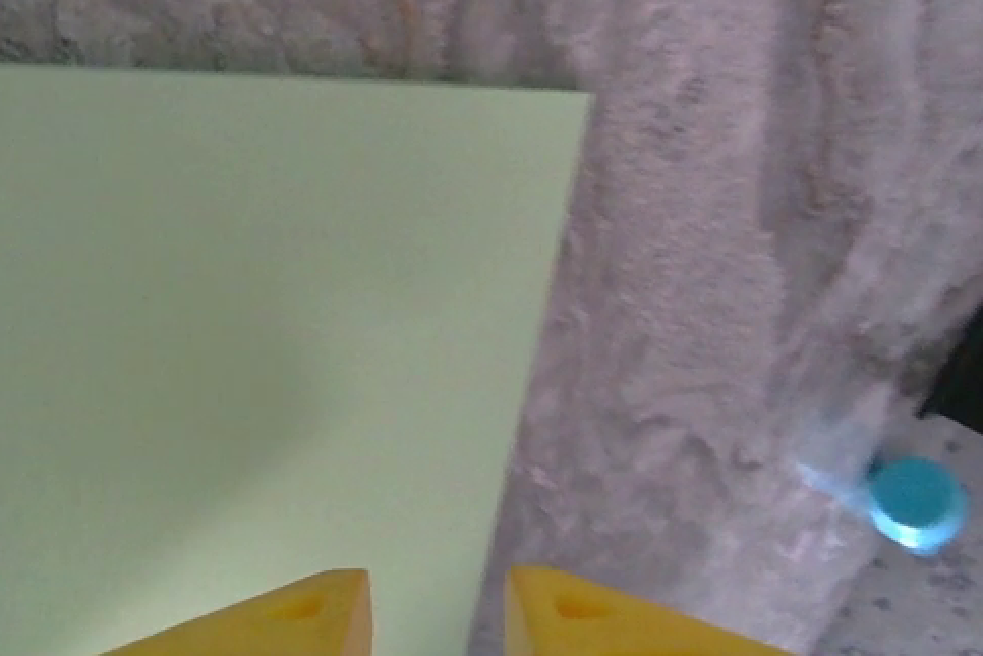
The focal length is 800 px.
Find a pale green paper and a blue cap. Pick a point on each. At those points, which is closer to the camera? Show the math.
Pale green paper: pixel (220, 314), depth ≈ 10.1 cm
Blue cap: pixel (916, 498), depth ≈ 39.8 cm
Compare the depths: 10.1 < 39.8
Closer to the camera: pale green paper
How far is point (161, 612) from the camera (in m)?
0.119
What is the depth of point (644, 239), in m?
0.164
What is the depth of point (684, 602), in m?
0.315
